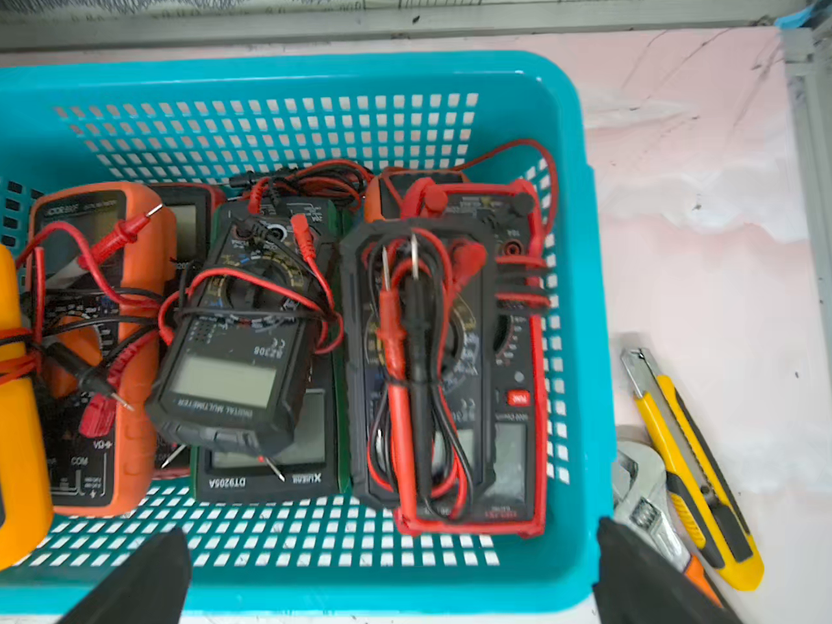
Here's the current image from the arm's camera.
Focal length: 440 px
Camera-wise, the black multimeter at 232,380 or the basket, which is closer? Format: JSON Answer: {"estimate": "black multimeter"}
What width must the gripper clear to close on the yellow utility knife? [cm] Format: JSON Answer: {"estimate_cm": 3.4}
